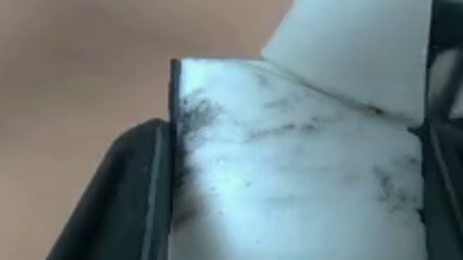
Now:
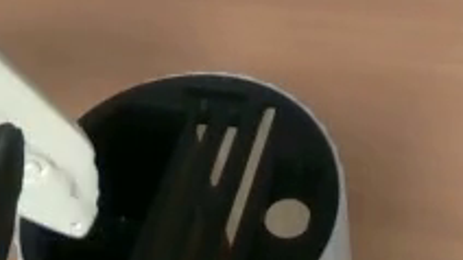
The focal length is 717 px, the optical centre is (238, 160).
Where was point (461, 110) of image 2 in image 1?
out of view
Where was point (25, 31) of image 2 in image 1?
out of view
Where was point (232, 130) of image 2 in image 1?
out of view
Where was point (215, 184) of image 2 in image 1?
out of view
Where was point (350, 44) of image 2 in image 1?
out of view
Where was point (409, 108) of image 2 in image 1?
out of view
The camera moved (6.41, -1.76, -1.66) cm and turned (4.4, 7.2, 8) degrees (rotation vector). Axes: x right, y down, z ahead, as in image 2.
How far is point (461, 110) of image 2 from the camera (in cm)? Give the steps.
In image 1: out of view, so can't triangulate
Estimated depth ≈ 58.4 cm
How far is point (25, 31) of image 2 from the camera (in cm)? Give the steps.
In image 1: out of view, so can't triangulate
Estimated depth ≈ 74.6 cm
